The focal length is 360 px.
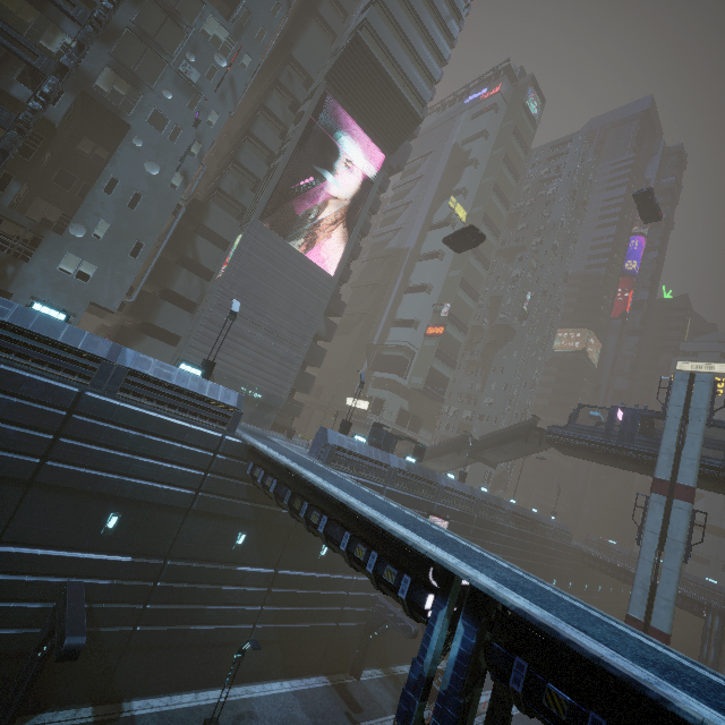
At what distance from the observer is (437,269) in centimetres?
5597

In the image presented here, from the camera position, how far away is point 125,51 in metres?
24.5

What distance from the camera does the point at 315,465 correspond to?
18922 mm

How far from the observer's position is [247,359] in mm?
29531

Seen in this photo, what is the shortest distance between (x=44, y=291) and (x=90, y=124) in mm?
13606

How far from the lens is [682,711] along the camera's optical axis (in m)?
5.16

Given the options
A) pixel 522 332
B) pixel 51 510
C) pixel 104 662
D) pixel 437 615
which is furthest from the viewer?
pixel 522 332

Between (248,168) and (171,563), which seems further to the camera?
(248,168)

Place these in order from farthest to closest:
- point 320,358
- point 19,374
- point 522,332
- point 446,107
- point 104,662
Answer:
point 446,107
point 522,332
point 320,358
point 104,662
point 19,374

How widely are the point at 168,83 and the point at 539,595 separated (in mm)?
36008

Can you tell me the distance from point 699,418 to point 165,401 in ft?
109

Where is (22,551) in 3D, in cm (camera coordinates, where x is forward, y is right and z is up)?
(1336, -1255, -695)

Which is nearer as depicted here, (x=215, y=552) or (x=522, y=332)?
(x=215, y=552)

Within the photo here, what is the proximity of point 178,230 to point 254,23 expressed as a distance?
18222 millimetres

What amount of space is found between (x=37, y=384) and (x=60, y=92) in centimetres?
2117

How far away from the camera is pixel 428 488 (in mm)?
28281

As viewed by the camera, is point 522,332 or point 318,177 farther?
point 522,332

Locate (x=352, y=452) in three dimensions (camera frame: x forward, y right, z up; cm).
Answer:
(2353, -63, -585)

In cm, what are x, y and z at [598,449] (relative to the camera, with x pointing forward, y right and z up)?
(2944, 1918, -704)

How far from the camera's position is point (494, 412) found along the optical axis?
6091 cm

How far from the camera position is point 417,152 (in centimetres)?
7506

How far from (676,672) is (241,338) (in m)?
28.3

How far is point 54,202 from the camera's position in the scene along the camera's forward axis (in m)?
26.1
